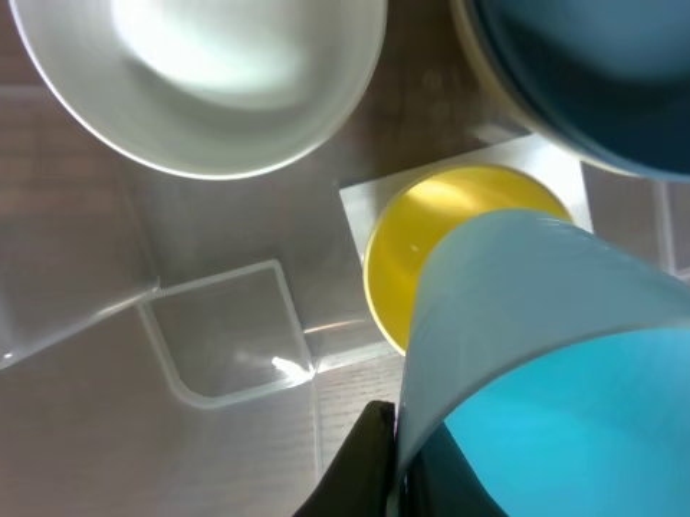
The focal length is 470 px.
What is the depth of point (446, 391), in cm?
7.5
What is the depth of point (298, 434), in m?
0.269
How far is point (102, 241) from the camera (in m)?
0.235
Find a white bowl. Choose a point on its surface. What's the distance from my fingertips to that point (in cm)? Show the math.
Where the fingertips would meet: pixel (385, 424), depth: about 9.5 cm
White bowl: pixel (203, 128), depth: about 19.7 cm
Forward = object depth - fingertip depth = 19.7 - 9.5 = 10.2 cm
Right of the fingertips: about -7.8 cm
Down from the fingertips: about -8.9 cm
Straight-line distance = sqrt(forward^2 + right^2 + down^2) = sqrt(10.2^2 + (-7.8)^2 + (-8.9)^2) = 15.6 cm
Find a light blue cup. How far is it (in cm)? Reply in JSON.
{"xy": [621, 404], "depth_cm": 13.0}
